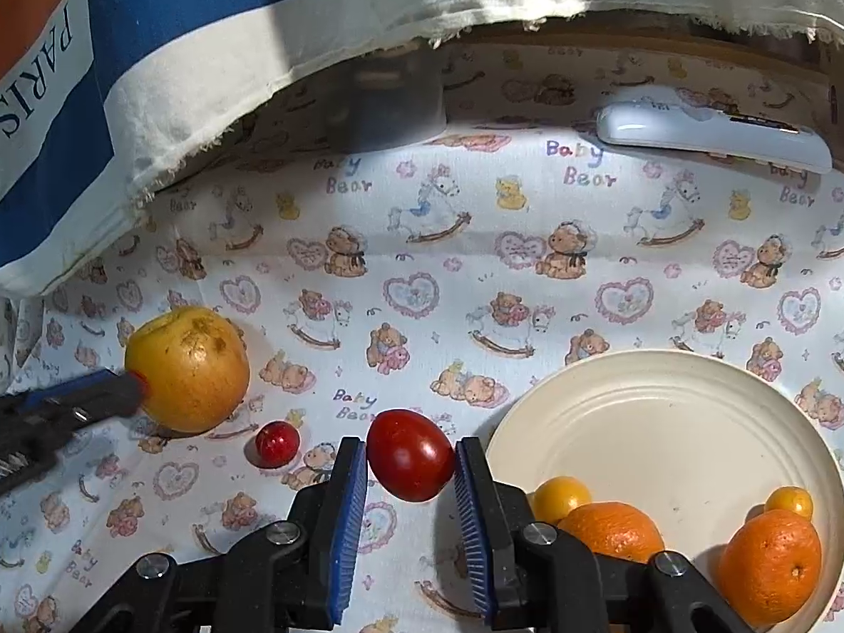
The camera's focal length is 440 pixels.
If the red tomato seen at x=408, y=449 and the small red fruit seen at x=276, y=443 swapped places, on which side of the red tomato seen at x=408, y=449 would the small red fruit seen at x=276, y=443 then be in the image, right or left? right
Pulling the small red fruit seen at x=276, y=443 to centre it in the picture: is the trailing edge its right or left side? left
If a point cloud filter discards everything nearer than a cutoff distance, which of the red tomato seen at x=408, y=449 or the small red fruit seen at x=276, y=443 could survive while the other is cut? the small red fruit
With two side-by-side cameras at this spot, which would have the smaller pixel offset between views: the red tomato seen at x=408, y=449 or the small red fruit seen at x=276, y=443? the small red fruit
